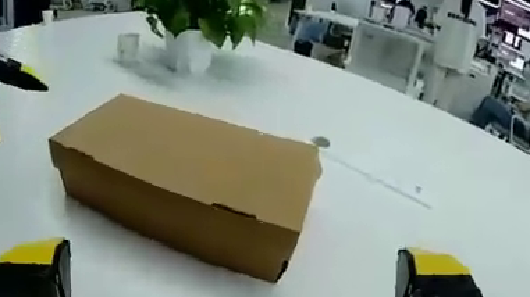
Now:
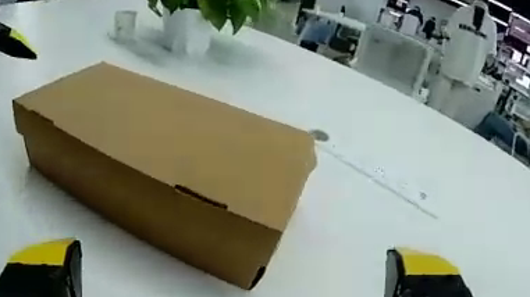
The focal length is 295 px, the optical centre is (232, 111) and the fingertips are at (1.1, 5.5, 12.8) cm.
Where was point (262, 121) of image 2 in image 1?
[270, 139]
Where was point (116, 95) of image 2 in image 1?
[142, 127]
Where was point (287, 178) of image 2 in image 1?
[298, 187]
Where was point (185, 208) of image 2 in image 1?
[214, 220]
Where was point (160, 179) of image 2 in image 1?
[197, 199]
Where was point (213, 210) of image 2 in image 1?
[242, 220]
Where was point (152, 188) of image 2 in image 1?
[184, 205]
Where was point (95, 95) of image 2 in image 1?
[120, 127]
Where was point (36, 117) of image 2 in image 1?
[75, 153]
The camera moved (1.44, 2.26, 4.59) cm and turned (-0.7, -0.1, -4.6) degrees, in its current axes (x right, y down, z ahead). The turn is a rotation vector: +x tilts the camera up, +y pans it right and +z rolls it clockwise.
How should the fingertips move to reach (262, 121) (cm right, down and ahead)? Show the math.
In image 1: (270, 139)
Lens distortion: small
Without the rotation = (270, 139) rotated by (0.7, 0.1, 4.6) degrees = (268, 138)
Disparity in y = 138 − 121 = 17 px
Pixels from centre = 138 − 111 = 27 px
Depth = (focal length × move down − pixels from centre × move ahead) / disparity = (295 × 2.26 − 27 × 4.59) / 17 = (666.7 − 123.93) / 17 = 542.77 / 17 = 31.9 cm
Right of the camera = (x − centre x) × depth / focal length = (262 − 232) × 31.9 / 295 = 3.2 cm
Down from the camera = (y − centre y) × depth / focal length = (121 − 111) × 31.9 / 295 = 1.1 cm
From the fingertips = (right, down, depth) − fingertips = (3.2, 1.1, 31.9) − (1.1, 5.5, 12.8) = (2.1, -4.4, 19.1) cm
Between the fingers? no
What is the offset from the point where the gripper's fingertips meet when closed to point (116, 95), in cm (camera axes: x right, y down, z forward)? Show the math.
In image 1: (142, 127)
Lens distortion: too large to triangulate
Estimated depth ≈ 30.4 cm
Right of the camera ≈ -12.7 cm
Down from the camera ≈ -1.9 cm
From the fingertips = (right, down, depth) − fingertips = (-12.7, -1.9, 30.4) − (1.1, 5.5, 12.8) = (-13.8, -7.4, 17.6) cm
Between the fingers? no
